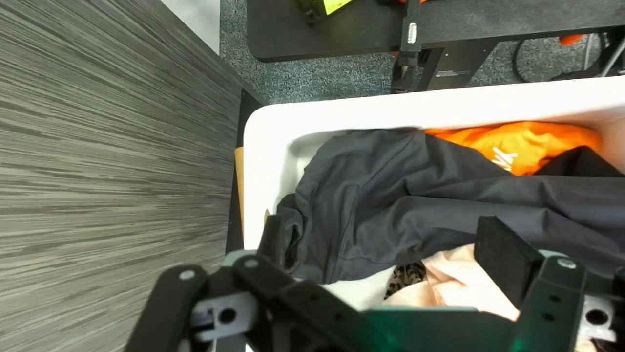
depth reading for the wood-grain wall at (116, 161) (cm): 51.3
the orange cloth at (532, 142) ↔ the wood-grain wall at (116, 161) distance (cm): 53.2
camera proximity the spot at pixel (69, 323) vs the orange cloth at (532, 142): orange cloth at (532, 142)
